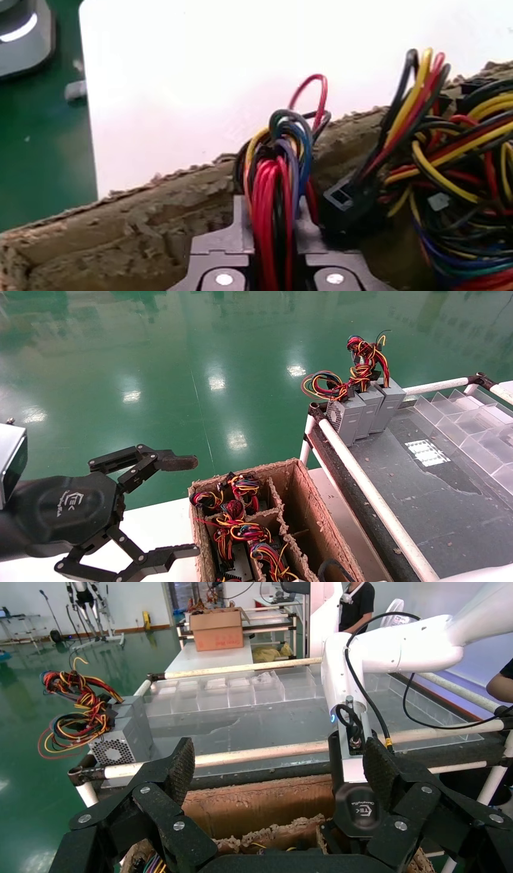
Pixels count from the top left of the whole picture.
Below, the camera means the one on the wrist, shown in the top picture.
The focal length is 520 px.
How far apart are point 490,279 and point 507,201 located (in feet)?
0.08

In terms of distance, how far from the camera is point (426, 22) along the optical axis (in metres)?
0.67

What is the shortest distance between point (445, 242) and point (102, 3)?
79.2 cm

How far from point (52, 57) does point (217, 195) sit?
1.77m

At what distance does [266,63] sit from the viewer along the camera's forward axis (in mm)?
671

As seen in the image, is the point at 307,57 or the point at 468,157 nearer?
the point at 468,157

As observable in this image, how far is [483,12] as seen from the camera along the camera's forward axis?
2.175 feet

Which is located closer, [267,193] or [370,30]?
[267,193]

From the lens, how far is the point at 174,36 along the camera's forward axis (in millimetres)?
750

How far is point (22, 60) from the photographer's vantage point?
1.67 meters

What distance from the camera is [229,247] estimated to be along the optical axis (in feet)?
0.42

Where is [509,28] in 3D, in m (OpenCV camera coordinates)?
(0.295, -0.135, 0.634)

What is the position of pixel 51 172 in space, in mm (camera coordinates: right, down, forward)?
(-561, 75, 1396)

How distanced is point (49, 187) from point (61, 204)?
8.4 centimetres

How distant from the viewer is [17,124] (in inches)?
61.99

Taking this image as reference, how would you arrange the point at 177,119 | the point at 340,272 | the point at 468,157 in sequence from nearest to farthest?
the point at 340,272, the point at 468,157, the point at 177,119

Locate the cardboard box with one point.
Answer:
[84,259]

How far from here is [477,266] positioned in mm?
161
